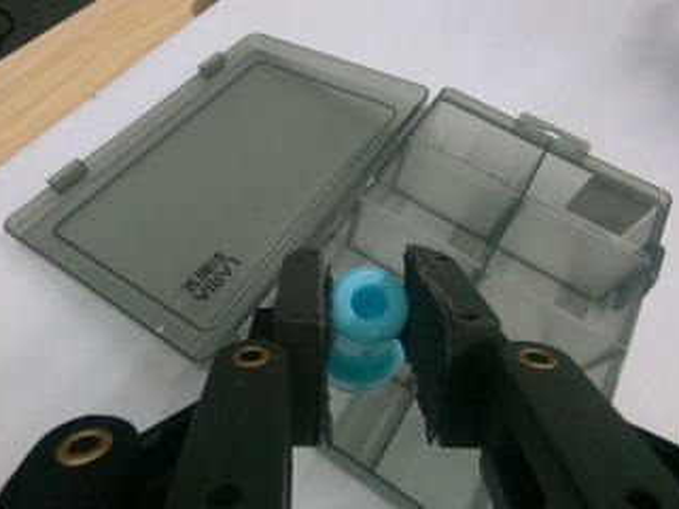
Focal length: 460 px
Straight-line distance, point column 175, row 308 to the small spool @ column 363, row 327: 6 inches.
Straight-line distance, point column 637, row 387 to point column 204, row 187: 10 inches.
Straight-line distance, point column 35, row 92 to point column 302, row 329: 13 inches.
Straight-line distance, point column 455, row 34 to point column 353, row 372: 13 inches.
